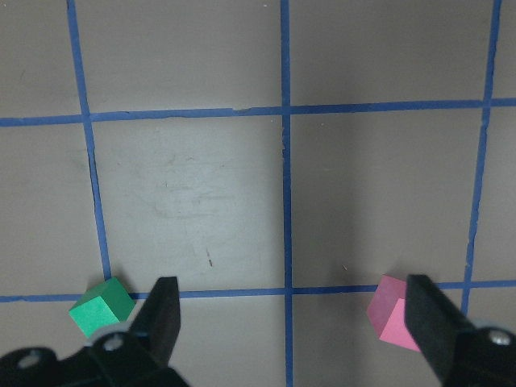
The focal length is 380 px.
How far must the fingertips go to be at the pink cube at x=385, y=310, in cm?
34.8 centimeters
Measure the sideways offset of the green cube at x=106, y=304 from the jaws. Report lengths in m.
left by 0.209 meters
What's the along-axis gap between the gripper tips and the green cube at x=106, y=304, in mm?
266 millimeters
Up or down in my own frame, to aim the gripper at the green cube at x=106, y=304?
down
